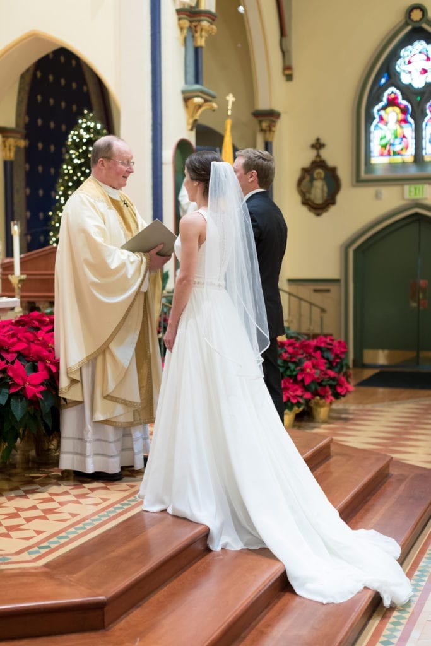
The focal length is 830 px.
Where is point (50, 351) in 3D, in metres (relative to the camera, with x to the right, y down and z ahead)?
(-0.96, 0.16, 4.84)

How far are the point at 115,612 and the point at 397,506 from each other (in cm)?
252

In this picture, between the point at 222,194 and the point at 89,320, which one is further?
the point at 89,320

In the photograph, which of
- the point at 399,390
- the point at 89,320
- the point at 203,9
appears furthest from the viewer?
the point at 399,390

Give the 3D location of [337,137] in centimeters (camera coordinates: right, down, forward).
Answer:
(191, -291, 1296)

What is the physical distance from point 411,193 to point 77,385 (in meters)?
9.06

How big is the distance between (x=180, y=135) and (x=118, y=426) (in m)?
4.78

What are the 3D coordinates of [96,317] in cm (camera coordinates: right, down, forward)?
(-66, -3, 458)

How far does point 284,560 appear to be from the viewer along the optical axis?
3.58m

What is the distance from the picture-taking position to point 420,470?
6.00 meters

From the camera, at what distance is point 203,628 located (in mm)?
2994

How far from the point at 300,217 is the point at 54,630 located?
10.8 meters

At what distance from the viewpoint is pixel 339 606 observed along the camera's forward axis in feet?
11.3

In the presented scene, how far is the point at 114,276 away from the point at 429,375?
27.4 feet

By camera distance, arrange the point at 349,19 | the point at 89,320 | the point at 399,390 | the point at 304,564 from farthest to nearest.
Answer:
1. the point at 349,19
2. the point at 399,390
3. the point at 89,320
4. the point at 304,564

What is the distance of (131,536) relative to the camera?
3.61m

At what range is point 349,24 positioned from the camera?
12812 millimetres

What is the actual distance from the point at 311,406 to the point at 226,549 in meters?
4.25

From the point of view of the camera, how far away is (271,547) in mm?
3625

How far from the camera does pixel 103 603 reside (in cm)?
296

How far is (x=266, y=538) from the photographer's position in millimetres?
3646

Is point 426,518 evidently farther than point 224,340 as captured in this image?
Yes

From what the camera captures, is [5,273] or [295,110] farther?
[295,110]
